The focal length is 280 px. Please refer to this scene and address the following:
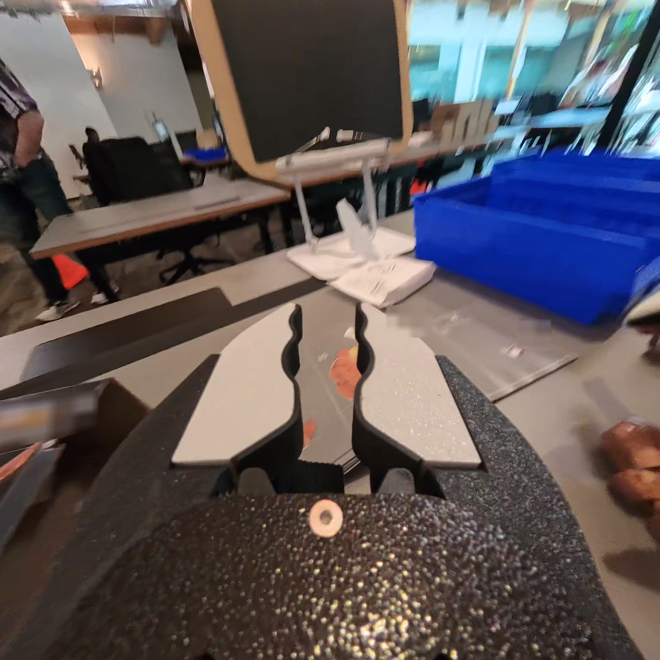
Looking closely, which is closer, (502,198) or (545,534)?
(545,534)

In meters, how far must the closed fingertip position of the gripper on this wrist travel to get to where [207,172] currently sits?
4.23

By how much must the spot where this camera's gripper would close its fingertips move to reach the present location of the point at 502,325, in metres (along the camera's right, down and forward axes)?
(0.206, 0.006, 0.187)

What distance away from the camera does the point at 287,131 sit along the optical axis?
44.0 centimetres

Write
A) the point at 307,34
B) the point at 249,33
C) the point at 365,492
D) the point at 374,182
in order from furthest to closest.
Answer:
the point at 374,182 → the point at 307,34 → the point at 249,33 → the point at 365,492

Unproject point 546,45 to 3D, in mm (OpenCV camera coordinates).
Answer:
(3838, -5031, 4903)

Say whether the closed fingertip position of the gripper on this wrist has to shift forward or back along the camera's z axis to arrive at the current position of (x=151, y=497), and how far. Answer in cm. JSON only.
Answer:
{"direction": "back", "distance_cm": 8.8}

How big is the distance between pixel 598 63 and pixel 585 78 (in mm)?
231

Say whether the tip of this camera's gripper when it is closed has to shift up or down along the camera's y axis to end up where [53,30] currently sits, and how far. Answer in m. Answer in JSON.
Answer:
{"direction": "up", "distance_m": 4.691}

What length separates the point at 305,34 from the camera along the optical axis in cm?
41.2

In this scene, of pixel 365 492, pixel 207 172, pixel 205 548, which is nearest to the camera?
pixel 205 548

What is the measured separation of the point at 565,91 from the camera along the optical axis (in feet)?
12.42

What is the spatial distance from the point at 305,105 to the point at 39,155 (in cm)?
222.0

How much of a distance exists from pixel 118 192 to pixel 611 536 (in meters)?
3.02

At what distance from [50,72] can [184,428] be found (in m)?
7.51

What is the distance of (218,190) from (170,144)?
78.2 cm

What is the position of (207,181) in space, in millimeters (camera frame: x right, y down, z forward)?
(-1453, -1753, 3273)

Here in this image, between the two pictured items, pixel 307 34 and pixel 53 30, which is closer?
pixel 307 34

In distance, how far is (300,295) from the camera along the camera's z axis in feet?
1.41

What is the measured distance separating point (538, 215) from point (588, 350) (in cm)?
30.0

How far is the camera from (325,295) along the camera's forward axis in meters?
0.42

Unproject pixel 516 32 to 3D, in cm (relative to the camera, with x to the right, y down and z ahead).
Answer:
(329.5, -526.4, 489.3)

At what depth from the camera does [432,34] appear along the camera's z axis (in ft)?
16.37

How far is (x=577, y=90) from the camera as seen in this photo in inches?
144.02

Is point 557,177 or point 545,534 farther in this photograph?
point 557,177

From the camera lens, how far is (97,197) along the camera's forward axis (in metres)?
2.61

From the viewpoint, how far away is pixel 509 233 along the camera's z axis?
339 millimetres
